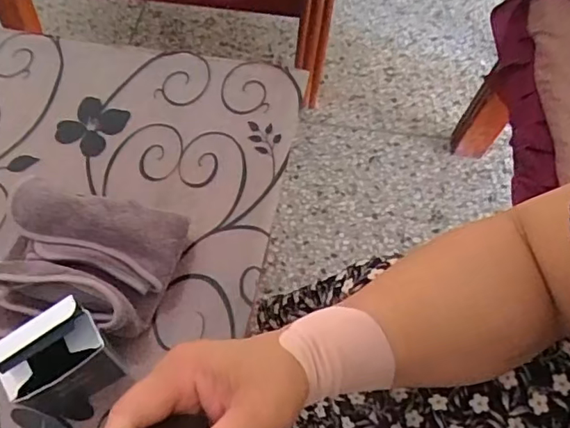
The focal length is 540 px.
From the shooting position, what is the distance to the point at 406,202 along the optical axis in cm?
104.8

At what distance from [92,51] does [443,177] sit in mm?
708

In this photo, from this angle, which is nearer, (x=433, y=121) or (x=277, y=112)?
(x=277, y=112)

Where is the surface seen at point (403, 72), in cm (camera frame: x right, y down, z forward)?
(25.5, -31.1, 122.8)

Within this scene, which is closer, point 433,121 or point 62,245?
point 62,245

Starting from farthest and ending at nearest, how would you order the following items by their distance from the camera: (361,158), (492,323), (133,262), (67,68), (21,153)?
(361,158)
(67,68)
(21,153)
(133,262)
(492,323)

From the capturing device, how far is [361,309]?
1.108 ft

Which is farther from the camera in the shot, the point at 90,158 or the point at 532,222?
the point at 90,158

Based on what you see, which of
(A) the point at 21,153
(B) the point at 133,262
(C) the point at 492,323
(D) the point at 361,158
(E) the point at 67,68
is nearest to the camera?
(C) the point at 492,323

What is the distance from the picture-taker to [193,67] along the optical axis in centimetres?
62.6

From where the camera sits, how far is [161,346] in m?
0.46

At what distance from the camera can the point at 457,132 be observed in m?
1.07

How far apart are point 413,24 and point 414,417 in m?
1.10

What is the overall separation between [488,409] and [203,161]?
34.7 cm

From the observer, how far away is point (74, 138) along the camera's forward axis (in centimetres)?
57.0

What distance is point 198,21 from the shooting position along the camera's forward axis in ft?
3.99

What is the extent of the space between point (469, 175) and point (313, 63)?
0.38m

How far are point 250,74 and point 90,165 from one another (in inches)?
8.33

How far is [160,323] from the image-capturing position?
0.47m

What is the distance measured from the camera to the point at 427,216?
3.392 ft

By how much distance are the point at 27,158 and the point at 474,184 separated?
81.5 centimetres

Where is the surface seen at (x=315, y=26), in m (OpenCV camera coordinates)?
(0.057, -0.362, 1.061)

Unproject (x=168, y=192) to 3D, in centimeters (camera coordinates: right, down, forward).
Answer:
(-11.9, -2.2, 54.0)
